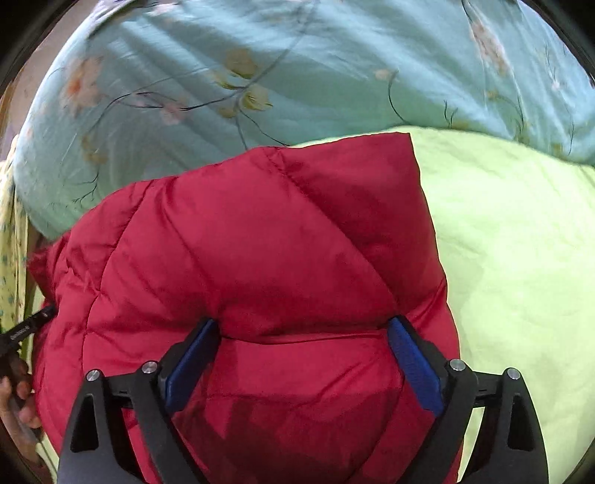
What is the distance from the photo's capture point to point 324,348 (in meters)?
0.109

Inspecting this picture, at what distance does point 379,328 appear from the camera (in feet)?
0.370

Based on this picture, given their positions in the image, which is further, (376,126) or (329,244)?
(376,126)

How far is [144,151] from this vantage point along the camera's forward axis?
230 mm

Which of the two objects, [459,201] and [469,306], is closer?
[469,306]

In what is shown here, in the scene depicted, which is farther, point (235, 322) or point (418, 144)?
point (418, 144)

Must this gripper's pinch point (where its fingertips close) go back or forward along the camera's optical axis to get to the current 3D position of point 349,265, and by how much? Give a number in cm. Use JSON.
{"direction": "back", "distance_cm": 3.1}

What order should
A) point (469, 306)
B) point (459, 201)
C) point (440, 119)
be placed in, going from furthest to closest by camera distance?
point (440, 119)
point (459, 201)
point (469, 306)

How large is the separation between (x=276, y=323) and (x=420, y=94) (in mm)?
253

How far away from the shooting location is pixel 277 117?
8.40 inches

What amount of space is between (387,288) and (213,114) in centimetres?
24.5

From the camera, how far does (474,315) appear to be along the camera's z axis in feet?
0.399

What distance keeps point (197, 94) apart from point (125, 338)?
9.40 inches

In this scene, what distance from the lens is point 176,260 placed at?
101 mm

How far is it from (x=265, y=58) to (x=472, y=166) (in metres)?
0.234

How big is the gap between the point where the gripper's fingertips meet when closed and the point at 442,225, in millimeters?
131

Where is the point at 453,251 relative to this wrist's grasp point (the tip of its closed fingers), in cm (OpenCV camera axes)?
(11.5, -3.9, 1.8)

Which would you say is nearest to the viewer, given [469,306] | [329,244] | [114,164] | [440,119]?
[329,244]

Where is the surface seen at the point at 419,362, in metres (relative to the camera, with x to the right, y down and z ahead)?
(0.046, 0.042, 0.075)

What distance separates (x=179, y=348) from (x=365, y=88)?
0.256m

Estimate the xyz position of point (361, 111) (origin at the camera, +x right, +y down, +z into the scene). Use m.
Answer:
(0.063, -0.151, 0.201)

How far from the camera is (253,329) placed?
0.108 meters

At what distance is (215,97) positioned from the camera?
19.1cm

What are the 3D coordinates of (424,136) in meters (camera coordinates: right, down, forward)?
(0.132, -0.128, 0.197)

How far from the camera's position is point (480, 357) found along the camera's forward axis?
106 millimetres

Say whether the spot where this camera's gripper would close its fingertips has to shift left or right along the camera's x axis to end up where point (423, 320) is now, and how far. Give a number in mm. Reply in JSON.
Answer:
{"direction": "right", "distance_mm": 65}

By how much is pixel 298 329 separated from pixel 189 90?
0.256 metres
